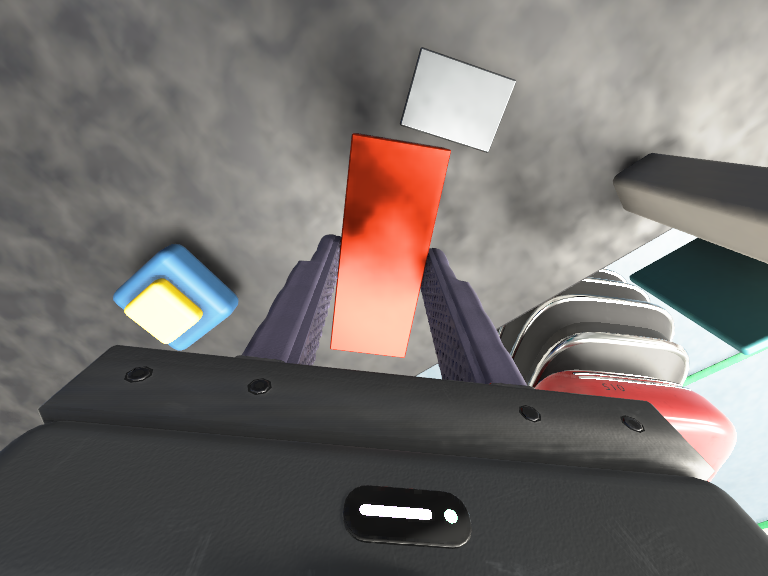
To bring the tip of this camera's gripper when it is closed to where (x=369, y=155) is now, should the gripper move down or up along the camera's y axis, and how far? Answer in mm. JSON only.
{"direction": "up", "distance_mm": 49}

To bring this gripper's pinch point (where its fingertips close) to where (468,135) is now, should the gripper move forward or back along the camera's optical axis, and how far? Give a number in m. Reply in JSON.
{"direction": "forward", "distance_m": 0.147}

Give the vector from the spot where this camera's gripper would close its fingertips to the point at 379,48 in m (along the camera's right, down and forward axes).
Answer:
(-0.003, -0.212, 0.117)

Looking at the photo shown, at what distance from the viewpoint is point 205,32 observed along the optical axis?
317mm

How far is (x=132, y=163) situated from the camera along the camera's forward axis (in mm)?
368

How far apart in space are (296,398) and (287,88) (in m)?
0.358

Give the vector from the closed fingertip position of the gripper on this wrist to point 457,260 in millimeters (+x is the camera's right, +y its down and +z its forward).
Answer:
(93, -17, 215)

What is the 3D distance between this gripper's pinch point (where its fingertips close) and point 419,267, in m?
0.026

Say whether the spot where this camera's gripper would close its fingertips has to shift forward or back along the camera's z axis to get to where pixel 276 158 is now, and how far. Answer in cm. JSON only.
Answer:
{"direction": "forward", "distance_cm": 16.0}

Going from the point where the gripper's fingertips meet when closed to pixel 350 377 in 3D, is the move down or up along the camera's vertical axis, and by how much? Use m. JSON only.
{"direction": "down", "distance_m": 0.037}

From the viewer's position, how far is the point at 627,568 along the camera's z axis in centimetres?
4.8

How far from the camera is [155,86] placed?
33.6 cm

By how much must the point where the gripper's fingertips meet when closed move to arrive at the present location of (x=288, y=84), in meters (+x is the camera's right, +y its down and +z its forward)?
(-0.094, -0.185, 0.129)

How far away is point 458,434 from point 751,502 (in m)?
3.183

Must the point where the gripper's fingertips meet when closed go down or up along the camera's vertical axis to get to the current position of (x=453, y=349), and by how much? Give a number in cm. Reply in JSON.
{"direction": "down", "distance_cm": 4.0}

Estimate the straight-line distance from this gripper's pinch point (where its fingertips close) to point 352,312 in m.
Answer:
0.037

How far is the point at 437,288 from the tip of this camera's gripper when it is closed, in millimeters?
57

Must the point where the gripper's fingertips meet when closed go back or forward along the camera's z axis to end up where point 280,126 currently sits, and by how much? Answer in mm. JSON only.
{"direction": "forward", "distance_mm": 146}

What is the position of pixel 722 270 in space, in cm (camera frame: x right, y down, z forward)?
(30.0, -1.6, 30.0)

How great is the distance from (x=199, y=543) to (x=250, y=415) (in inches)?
0.86
